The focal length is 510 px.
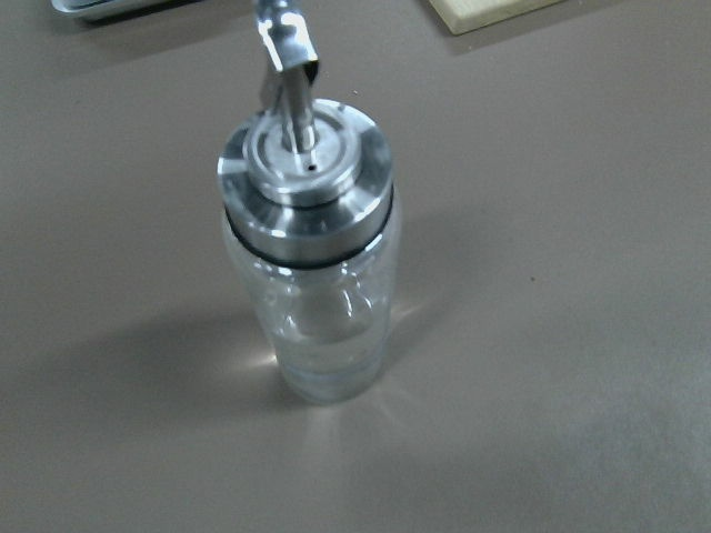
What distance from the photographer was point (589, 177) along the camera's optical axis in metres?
0.34

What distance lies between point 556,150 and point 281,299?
0.26 m

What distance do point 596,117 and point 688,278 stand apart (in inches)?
5.08

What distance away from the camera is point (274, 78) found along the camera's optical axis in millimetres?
119

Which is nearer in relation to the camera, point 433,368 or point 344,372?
point 344,372

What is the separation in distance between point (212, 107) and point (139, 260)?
129 mm

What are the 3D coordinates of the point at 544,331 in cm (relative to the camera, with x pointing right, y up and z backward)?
(10.7, -3.8, -29.3)

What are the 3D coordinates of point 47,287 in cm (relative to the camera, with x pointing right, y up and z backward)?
(-19.0, -1.4, -31.5)

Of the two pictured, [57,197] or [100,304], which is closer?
[100,304]

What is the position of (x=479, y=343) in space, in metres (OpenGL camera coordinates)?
(0.069, -0.045, -0.291)

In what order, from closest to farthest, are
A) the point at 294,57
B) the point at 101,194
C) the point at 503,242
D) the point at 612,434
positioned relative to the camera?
the point at 294,57 < the point at 612,434 < the point at 503,242 < the point at 101,194

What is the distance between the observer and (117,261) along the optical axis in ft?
1.05

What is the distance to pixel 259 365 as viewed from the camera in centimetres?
28.9

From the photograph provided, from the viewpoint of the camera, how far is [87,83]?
1.284 ft

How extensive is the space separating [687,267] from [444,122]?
0.588 feet

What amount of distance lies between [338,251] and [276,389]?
159 millimetres

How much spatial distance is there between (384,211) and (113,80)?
0.33m

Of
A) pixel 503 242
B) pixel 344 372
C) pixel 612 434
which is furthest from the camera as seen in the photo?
pixel 503 242

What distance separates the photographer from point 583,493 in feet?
0.84

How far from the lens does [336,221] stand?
14.0 cm

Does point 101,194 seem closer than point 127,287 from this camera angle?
No

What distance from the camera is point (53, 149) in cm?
36.3

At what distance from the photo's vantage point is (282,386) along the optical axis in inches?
11.16
